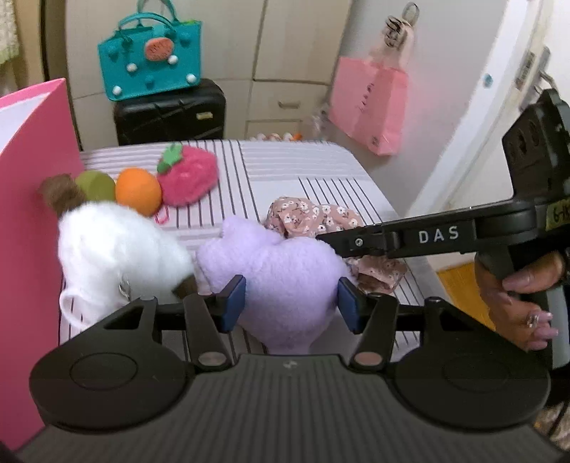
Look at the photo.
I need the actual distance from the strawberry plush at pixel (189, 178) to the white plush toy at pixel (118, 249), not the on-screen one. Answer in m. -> 0.108 m
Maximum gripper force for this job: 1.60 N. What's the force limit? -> 1.60 N
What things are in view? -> A black gripper, lilac and white plush toys, a strawberry plush, small orange and green round items, a brown patterned cloth-like item, a teal bag, a pink bag and a striped table.
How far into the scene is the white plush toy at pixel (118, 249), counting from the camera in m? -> 0.104 m
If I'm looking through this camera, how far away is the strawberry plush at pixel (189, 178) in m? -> 0.201 m
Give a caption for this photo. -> A black gripper closes around a lilac plush toy on a striped table.
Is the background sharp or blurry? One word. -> Blurry
